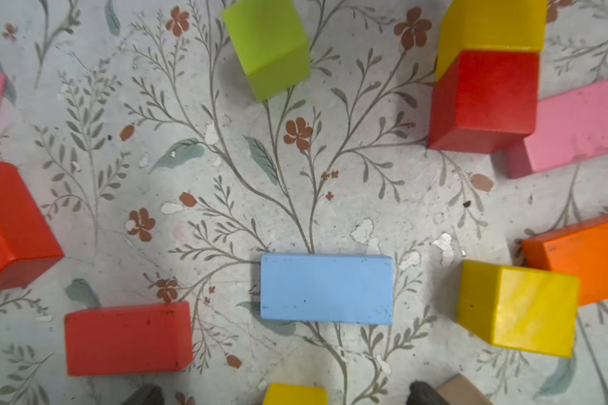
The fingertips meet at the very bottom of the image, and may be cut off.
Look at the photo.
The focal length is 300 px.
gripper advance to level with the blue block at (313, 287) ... 47 mm
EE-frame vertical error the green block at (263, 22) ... Up by 104 mm
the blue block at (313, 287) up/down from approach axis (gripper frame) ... Up by 4 mm
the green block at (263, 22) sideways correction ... Left by 13 mm
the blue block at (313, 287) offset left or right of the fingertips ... Right by 8 mm
